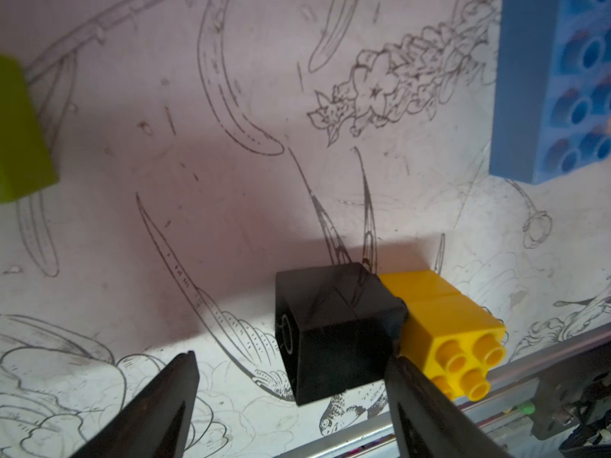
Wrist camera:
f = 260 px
After mirroring the image left-to-right, on which side of the gripper, right or left, would the yellow brick at pixel column 450, row 329 sit?
1: left
2: right
Answer: 1
Drawing a vertical divider line midway between the yellow brick at pixel column 450, row 329 and the black brick at pixel column 330, row 333, which side of it is the yellow brick at pixel column 450, row 329 on, right or left?
1: left
2: right
Answer: 2
